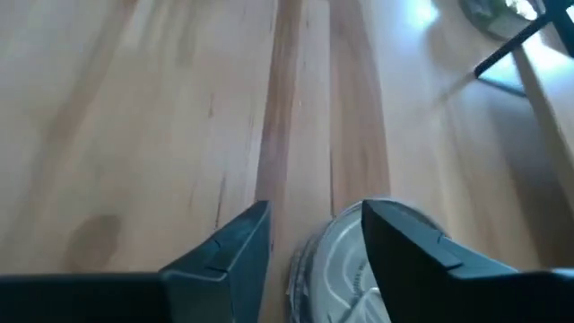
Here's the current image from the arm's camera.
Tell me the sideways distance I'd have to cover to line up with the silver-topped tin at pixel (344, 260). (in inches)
right by 0.6
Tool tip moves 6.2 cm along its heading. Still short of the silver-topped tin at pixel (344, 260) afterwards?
No
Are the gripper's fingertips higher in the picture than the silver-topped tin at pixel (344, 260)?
Yes
